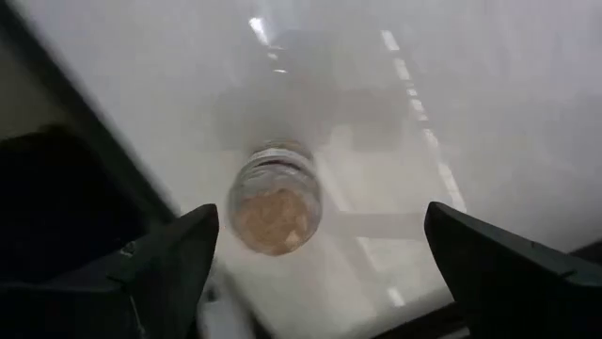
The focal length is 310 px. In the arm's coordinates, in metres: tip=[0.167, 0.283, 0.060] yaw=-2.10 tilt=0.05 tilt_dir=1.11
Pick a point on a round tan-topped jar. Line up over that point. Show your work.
Round tan-topped jar: at (274, 197)
Spot straight below the gripper: (323, 158)
Offset right in the picture ~ -0.020 m
Offset up in the picture ~ 0.003 m
Picture right, in the arm's axes = (cos(yaw), sin(yaw)) = (cos(-2.10), sin(-2.10)) = (-0.505, -0.863)
Picture up, in the arm's axes = (-sin(yaw), cos(yaw)) = (0.863, -0.505)
Move = offset right * picture right + offset up * picture up = -0.020 * (-0.505, -0.863) + 0.003 * (0.863, -0.505) = (0.013, 0.016) m
New position = tip + move = (0.167, 0.283) + (0.013, 0.016) = (0.180, 0.299) m
Length of the move = sqrt(0.013**2 + 0.016**2) = 0.021 m
Lined up before moving (within 0.02 m)? 0.021 >= 0.02, so no
